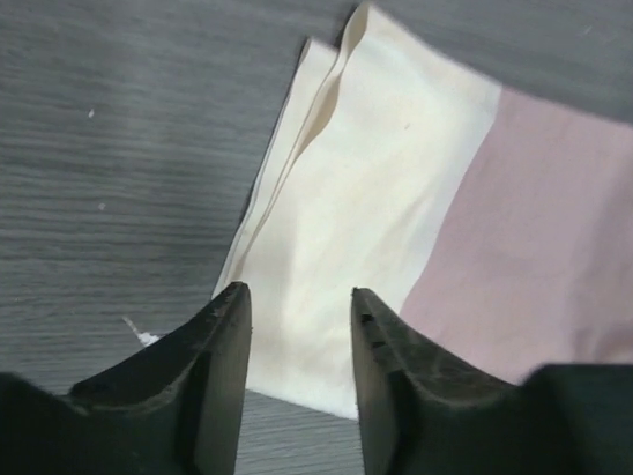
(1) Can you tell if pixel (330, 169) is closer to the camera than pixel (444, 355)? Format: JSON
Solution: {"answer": false}
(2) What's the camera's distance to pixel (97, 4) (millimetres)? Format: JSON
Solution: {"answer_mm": 154}
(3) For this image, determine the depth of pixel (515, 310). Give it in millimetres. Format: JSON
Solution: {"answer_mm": 249}
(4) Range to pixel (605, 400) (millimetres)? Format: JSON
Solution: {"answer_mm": 33}
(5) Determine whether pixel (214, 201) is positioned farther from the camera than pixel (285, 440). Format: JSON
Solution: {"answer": false}
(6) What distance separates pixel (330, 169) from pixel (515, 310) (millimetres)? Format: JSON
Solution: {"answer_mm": 124}
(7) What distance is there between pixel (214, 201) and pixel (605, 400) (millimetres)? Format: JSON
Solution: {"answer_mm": 160}
